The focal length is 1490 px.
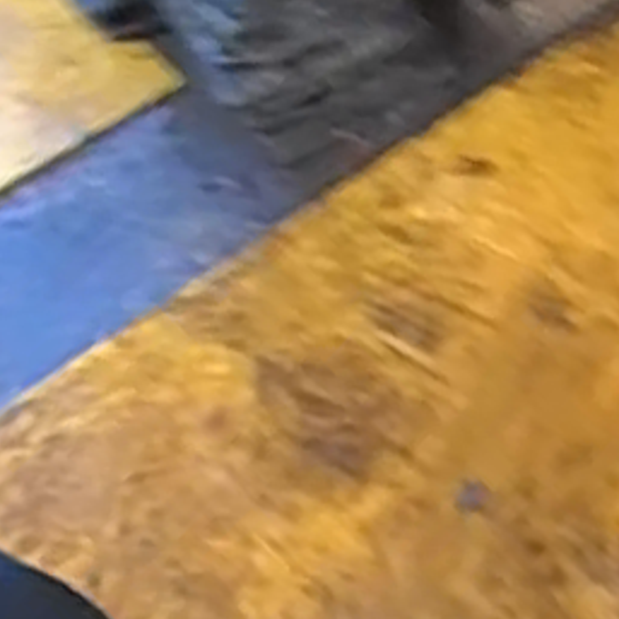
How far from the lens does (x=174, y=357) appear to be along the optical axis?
95.4 cm

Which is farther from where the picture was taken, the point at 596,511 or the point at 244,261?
the point at 244,261

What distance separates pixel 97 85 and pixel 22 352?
0.223 m

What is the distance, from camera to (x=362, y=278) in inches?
38.66

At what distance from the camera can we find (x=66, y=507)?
910 millimetres

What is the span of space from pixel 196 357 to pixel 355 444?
0.118m

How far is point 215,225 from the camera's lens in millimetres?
1023

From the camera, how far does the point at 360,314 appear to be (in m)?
0.967

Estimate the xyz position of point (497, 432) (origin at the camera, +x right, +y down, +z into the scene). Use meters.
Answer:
(0.117, 0.076, 0.923)

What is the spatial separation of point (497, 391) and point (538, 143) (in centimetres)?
20.4

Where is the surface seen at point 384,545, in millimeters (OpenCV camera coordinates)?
(45, 141, 892)

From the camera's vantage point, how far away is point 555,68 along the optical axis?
3.516 ft

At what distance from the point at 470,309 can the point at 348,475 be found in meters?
0.141

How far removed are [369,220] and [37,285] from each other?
8.90 inches

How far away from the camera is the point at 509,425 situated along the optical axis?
92.4cm

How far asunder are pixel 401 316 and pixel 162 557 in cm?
21.9

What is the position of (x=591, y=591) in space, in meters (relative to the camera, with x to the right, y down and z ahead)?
(0.165, 0.165, 0.869)

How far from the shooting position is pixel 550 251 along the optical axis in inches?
39.08

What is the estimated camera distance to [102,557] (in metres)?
0.893
